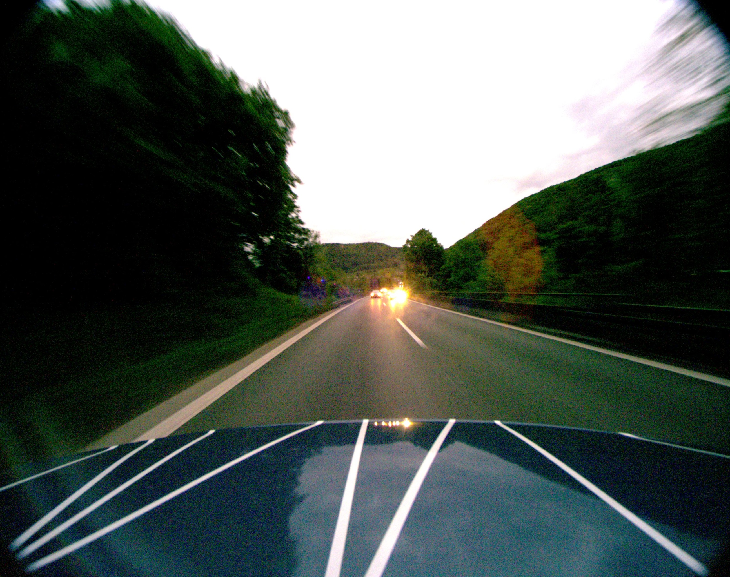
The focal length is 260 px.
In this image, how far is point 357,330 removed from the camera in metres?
10.3

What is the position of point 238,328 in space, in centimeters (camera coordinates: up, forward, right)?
(-142, 982, -489)

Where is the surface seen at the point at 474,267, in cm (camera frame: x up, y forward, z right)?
(433, 4661, 1973)

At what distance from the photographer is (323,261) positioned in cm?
3880

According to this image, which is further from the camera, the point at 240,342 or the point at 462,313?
the point at 462,313

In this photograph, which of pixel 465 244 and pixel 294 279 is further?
pixel 465 244

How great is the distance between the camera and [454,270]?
4917 cm

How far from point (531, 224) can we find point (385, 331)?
171 feet

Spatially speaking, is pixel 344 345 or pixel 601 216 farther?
pixel 601 216

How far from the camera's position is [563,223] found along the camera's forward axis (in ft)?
145

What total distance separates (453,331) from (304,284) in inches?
1232

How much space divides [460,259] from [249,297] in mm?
40113

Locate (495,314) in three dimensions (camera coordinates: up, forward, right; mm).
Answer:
(-1019, 11457, 5771)

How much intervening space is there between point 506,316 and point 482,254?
40.7 meters

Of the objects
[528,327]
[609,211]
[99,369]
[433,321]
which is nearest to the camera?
[99,369]

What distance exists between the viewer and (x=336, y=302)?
24767mm

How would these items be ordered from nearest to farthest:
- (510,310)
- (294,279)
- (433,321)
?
(510,310) < (433,321) < (294,279)

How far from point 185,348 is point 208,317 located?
480 cm

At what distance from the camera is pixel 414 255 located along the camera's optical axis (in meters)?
68.0

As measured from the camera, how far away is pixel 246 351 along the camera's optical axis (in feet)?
21.9

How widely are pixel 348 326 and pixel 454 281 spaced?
50254mm

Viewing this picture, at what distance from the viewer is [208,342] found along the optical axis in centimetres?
877

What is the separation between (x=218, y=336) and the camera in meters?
8.61
